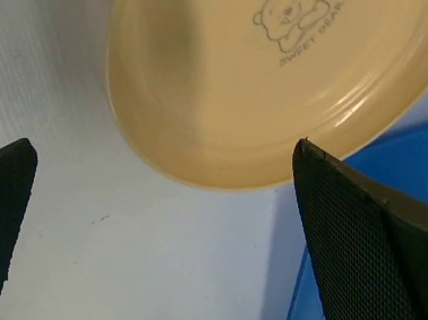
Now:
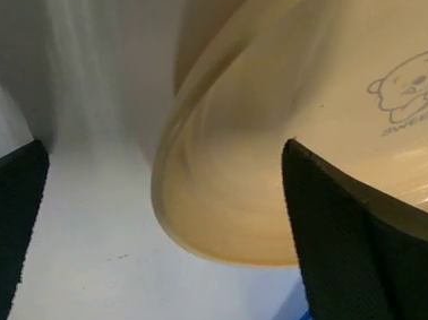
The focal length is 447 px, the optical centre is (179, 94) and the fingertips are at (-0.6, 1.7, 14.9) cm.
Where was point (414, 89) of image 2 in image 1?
[288, 20]
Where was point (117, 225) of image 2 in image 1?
[98, 178]
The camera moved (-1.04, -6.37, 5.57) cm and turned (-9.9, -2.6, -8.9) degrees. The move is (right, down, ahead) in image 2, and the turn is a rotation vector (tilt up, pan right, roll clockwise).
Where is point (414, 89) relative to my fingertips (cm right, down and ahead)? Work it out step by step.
Same point in image 1: (288, 20)
Lens distortion: small
With the camera's turn undone = (288, 20) rotated by (9.9, 2.6, 8.9) degrees = (332, -43)
Parallax in y = -43 − 89 = -132 px
Pixels from centre = -43 − 94 = -137 px
Depth = (focal length × move down − pixels from centre × move ahead) ÷ parallax = (447 × (-6.37) − (-137) × 5.57) ÷ (-132) = (-2847.39 − (-763.09)) ÷ (-132) = -2084.3 ÷ (-132) = 15.8 cm
Right of the camera = (x − centre x) × depth ÷ focal length = (414 − 179) × 15.8 ÷ 447 = 8.3 cm
Down from the camera = (y − centre y) × depth ÷ focal length = (89 − 94) × 15.8 ÷ 447 = -0.2 cm
From the fingertips = (right, down, depth) − fingertips = (8.3, -0.2, 15.8) − (-0.6, 1.7, 14.9) = (8.9, -1.9, 0.9) cm
Between the fingers? no
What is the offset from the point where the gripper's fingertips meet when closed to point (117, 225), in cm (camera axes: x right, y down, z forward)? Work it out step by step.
Same point in image 1: (98, 178)
Lens distortion: small
With the camera's turn undone = (98, 178) rotated by (9.9, 2.6, 8.9) degrees = (114, 88)
Parallax in y = 88 − 225 = -137 px
Pixels from centre = 88 − 94 = -6 px
Depth = (focal length × move down − pixels from centre × move ahead) ÷ parallax = (447 × (-6.37) − (-6) × 5.57) ÷ (-137) = (-2847.39 − (-33.42)) ÷ (-137) = -2813.97 ÷ (-137) = 20.5 cm
Right of the camera = (x − centre x) × depth ÷ focal length = (117 − 179) × 20.5 ÷ 447 = -2.8 cm
Down from the camera = (y − centre y) × depth ÷ focal length = (225 − 94) × 20.5 ÷ 447 = 6.0 cm
From the fingertips = (right, down, depth) − fingertips = (-2.8, 6.0, 20.5) − (-0.6, 1.7, 14.9) = (-2.2, 4.3, 5.6) cm
Between the fingers? no
